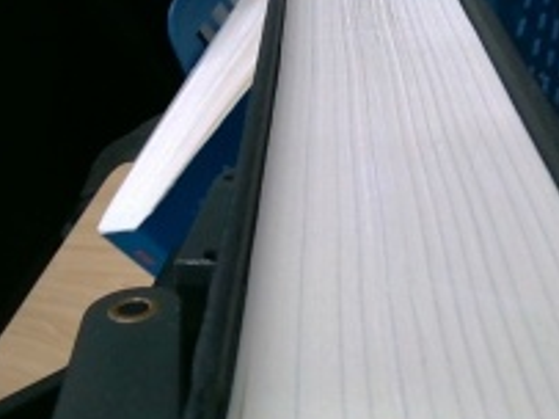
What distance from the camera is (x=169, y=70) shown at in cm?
176.5

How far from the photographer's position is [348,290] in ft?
0.243

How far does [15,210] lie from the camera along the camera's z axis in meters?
1.730

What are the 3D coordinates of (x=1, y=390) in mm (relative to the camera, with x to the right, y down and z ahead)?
(-288, 187, 661)

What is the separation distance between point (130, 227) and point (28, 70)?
1.604 meters

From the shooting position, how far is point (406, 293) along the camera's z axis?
73mm

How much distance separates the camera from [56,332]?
67.3 centimetres

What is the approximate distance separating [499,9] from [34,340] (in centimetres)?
62.8

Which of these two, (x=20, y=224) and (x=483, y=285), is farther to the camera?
(x=20, y=224)

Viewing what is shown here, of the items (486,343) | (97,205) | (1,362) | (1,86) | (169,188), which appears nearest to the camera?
(486,343)

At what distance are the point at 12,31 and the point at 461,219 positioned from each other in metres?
1.761

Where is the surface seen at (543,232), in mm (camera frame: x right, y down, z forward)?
(35, 3, 76)

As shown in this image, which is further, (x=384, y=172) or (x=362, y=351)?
(x=384, y=172)

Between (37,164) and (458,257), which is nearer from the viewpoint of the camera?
(458,257)

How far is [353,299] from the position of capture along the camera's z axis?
0.239 ft

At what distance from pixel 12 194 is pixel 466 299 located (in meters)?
1.806

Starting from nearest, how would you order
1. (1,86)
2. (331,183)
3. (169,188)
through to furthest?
(331,183), (169,188), (1,86)

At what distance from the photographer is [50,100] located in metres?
1.745

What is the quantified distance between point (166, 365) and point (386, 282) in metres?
0.028

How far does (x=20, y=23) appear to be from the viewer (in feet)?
5.325

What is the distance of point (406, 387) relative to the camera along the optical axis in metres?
0.064

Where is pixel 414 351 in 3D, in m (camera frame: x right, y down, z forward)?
(0.015, 0.016, 0.067)

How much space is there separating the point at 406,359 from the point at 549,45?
23.7 cm
